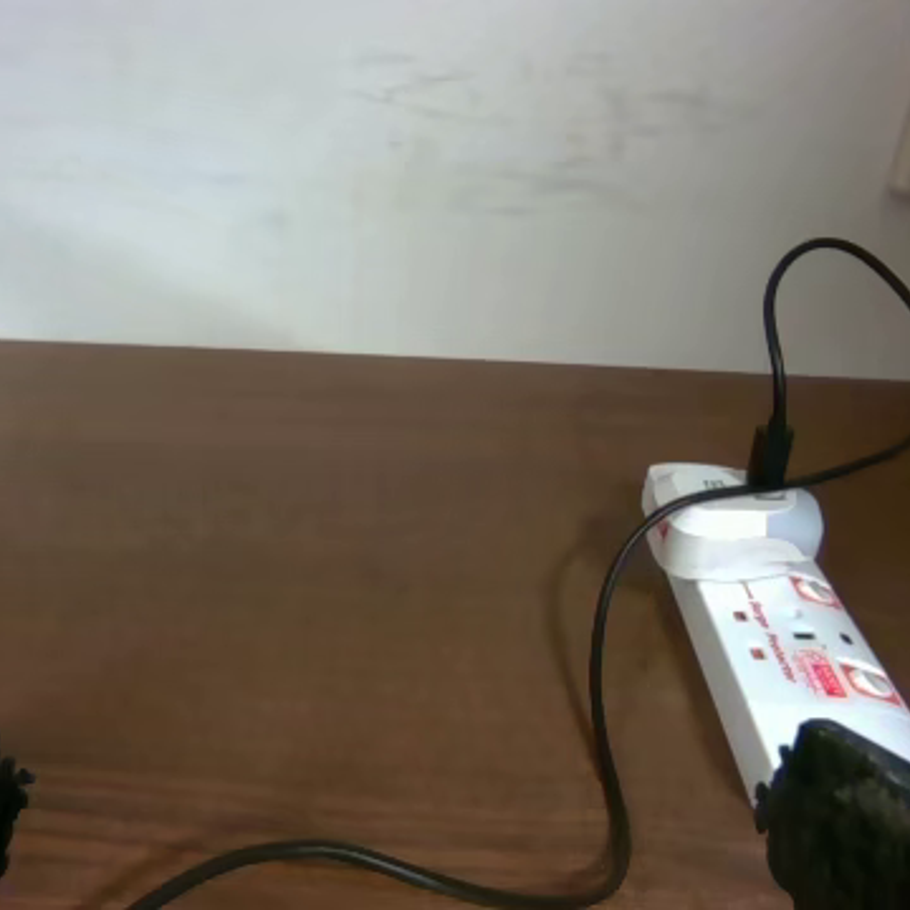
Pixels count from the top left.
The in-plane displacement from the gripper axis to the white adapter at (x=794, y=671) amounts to 0.150 m right and 0.134 m down.
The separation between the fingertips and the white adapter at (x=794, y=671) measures 0.269 m.
